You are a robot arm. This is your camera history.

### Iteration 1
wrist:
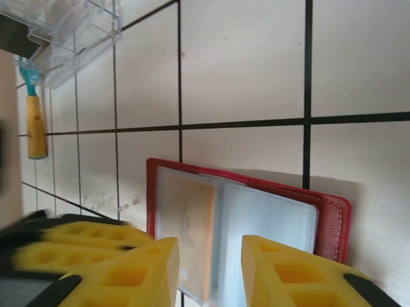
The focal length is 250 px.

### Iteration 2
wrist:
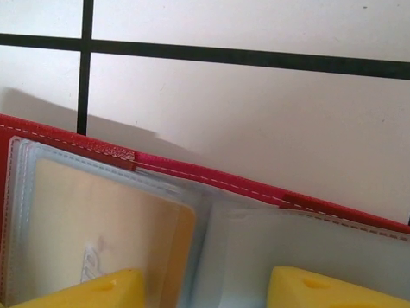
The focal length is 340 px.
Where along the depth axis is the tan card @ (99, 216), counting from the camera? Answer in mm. Approximately 99 mm.
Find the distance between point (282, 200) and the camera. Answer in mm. The camera is 89 mm from point (282, 200).
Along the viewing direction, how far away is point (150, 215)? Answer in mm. 93 mm or so.
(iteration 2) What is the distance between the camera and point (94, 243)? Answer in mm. The camera is 101 mm from point (94, 243).
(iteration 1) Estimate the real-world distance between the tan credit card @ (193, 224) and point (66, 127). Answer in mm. I'd say 271 mm.
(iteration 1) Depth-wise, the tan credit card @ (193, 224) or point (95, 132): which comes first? It's the tan credit card @ (193, 224).
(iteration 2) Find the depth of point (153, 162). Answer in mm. Somewhere near 98 mm.
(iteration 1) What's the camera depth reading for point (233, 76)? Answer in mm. Depth: 165 mm.
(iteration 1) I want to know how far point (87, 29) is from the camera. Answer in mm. It's 295 mm away.
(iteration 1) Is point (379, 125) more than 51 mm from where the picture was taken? yes
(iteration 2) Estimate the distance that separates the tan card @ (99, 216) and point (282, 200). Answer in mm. Around 53 mm, point to point.
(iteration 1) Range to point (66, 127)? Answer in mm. About 356 mm from the camera.
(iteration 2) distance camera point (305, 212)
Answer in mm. About 87 mm from the camera.
